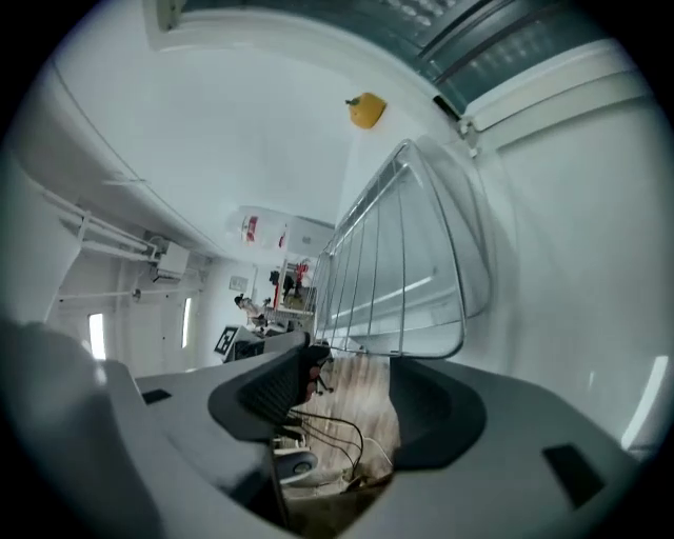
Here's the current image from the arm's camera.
Prompt: Work out how far the rack located at (396,263) is from the camera's viewpoint.
Response: 170 mm or so.

Prompt: Measure the rack located at (396,263) to point (343,222), straight line.
Response: approx 162 mm

Prompt: Estimate depth: point (310,125).
Response: It's about 419 mm away.

Prompt: Point (259,199) is it farther from camera than point (381,252)? (Y/N)
Response: Y.

Prompt: Which is the closer of the two, point (274,147) or point (263,247)?
Response: Point (274,147) is closest.

Prompt: What distance separates point (343,222) from the camera?
Response: It's roughly 296 mm from the lens.

Prompt: Checking: how far is point (286,138) from my camera right now?
Response: Its depth is about 477 mm.

